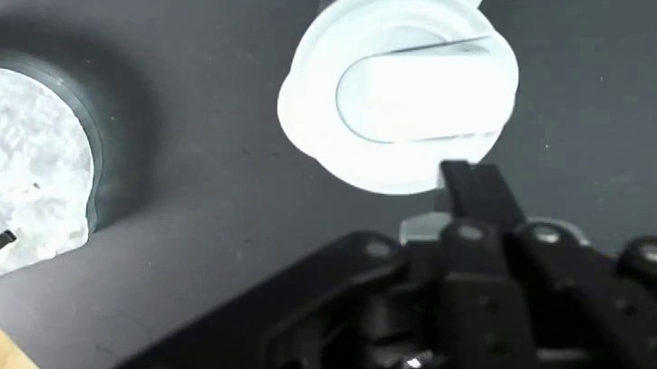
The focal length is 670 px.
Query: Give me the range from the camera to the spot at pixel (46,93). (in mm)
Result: roughly 507 mm
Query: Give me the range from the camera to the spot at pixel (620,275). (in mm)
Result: roughly 116 mm
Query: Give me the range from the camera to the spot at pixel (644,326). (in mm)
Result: roughly 94 mm
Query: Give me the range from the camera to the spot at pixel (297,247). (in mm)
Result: roughly 569 mm
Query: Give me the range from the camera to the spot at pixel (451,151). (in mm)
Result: roughly 262 mm
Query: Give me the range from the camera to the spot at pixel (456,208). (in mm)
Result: roughly 146 mm
